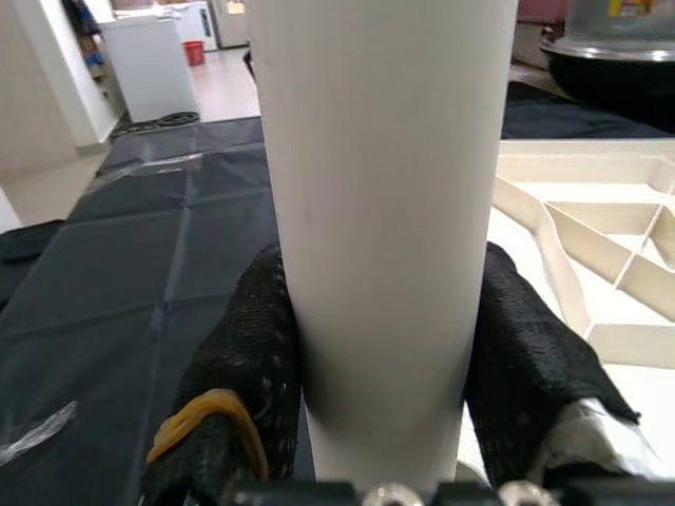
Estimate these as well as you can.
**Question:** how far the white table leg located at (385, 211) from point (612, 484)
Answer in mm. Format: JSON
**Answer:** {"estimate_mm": 45}

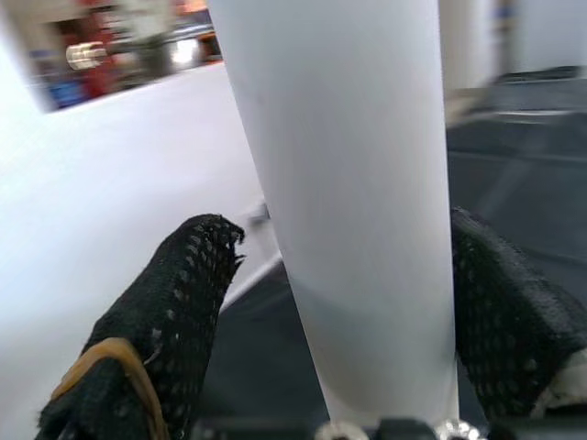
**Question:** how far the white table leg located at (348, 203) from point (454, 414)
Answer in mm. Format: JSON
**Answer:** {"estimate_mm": 62}

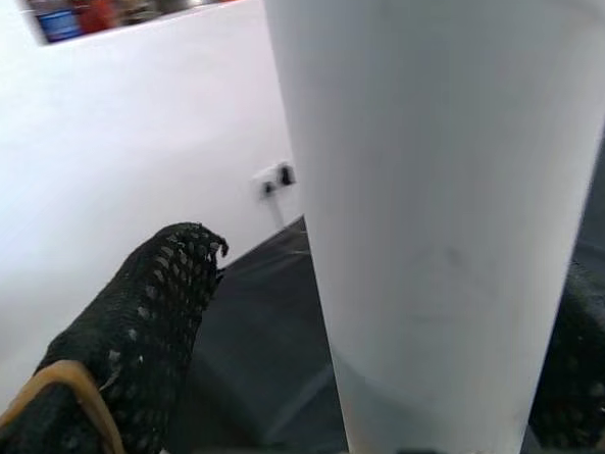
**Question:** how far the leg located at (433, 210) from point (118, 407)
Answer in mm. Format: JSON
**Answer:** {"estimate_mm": 53}

